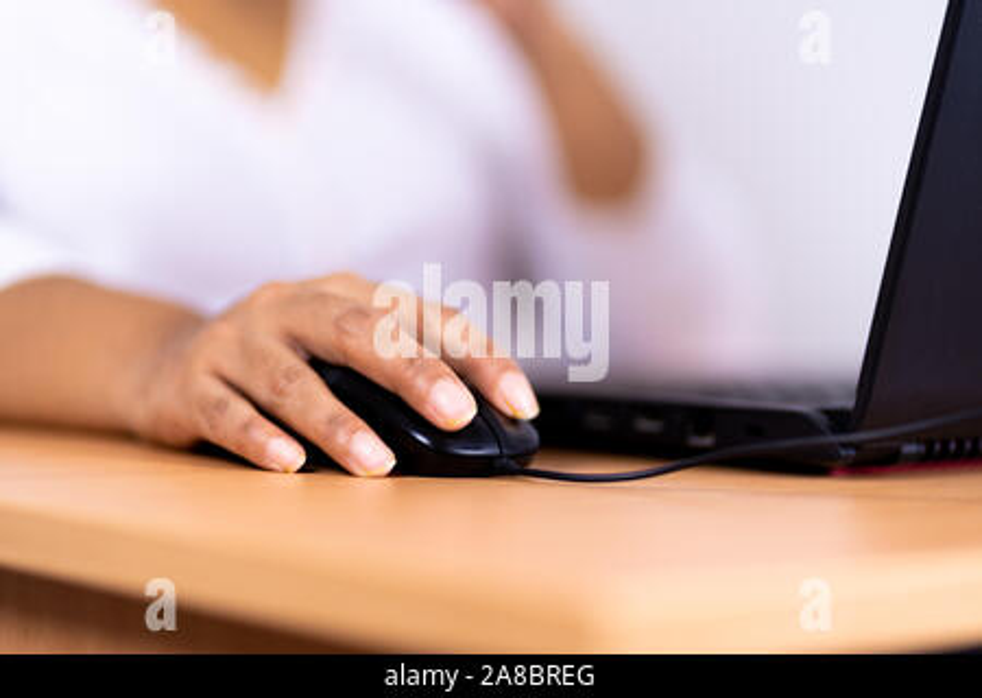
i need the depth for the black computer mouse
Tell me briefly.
The range from the camera to the black computer mouse is 687 mm.
